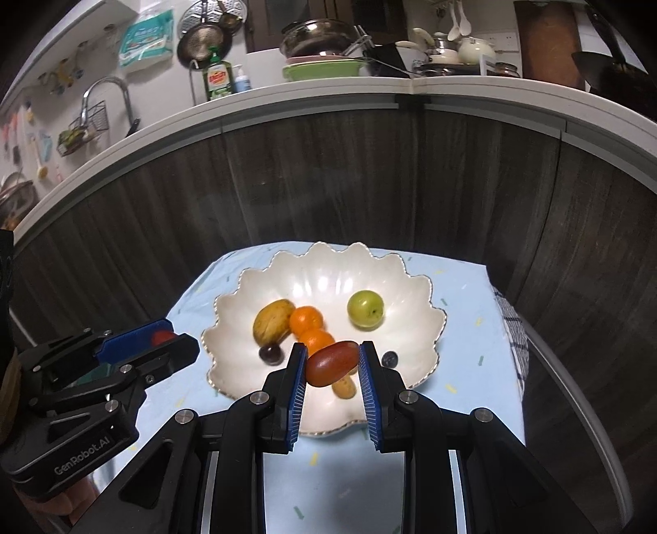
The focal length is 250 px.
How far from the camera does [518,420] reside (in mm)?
193

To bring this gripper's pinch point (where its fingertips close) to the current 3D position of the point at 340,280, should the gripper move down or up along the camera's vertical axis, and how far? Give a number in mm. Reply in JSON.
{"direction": "up", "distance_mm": 40}

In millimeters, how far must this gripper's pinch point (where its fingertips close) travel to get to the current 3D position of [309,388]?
172

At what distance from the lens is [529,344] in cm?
34.4

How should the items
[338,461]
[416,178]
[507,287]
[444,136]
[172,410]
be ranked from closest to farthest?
[338,461], [172,410], [507,287], [444,136], [416,178]

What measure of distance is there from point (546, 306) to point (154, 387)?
620 millimetres

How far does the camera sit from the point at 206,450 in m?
0.062

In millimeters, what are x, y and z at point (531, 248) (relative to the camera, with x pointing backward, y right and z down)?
(-311, 319, -55)

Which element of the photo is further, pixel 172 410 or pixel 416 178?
pixel 416 178

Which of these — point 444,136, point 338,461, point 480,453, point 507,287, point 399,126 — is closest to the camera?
point 480,453

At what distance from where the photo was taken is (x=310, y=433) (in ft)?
0.584

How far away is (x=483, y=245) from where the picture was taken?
430mm

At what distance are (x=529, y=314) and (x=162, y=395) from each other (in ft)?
1.964

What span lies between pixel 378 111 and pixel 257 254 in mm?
424

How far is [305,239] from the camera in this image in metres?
0.630

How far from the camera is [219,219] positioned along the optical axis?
0.531 meters

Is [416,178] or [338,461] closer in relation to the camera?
[338,461]

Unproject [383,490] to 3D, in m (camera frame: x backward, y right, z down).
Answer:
(-0.179, 0.049, 0.199)

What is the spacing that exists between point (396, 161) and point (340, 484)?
637mm

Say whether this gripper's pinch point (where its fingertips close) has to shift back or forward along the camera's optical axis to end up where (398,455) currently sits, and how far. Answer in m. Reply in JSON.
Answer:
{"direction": "forward", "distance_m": 0.077}

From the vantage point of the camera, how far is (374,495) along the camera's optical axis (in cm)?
17.6

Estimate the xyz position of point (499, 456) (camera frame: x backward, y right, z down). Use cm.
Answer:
(-4.7, 4.7, 4.9)

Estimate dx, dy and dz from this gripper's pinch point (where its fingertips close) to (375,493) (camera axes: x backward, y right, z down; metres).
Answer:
(-0.049, 0.041, 0.165)

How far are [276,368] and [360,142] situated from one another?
19.47 inches

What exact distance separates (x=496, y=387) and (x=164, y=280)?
29.28 inches

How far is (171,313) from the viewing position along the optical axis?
1.278ft

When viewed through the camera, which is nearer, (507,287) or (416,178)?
(507,287)
